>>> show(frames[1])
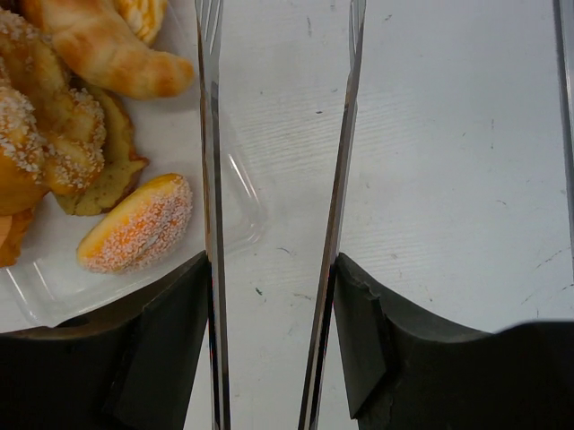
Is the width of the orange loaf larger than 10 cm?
No
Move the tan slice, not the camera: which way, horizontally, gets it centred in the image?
right
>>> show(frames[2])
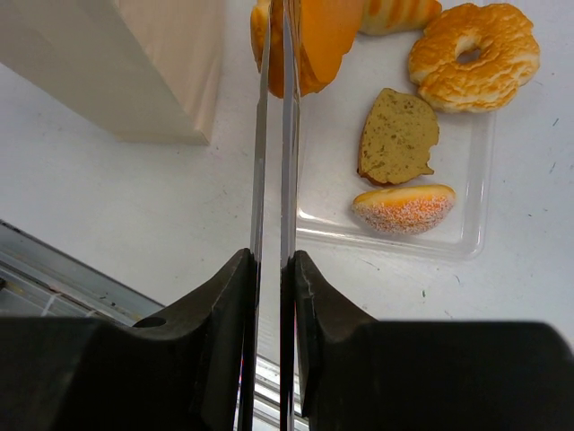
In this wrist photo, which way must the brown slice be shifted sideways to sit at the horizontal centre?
left
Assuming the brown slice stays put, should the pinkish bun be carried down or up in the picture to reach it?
up
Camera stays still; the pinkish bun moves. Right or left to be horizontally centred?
left
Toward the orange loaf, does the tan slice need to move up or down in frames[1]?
down
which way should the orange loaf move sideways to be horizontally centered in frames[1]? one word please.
right
